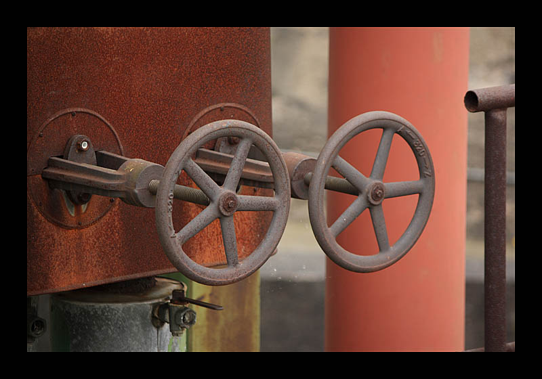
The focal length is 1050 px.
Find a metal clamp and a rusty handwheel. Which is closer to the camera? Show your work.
Metal clamp: pixel (179, 312), depth ≈ 236.4 cm
Rusty handwheel: pixel (222, 202), depth ≈ 188.3 cm
Comparison: 188.3 < 236.4
Closer to the camera: rusty handwheel
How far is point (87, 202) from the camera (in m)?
2.135
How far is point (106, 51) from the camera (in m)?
2.154
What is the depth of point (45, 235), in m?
2.084
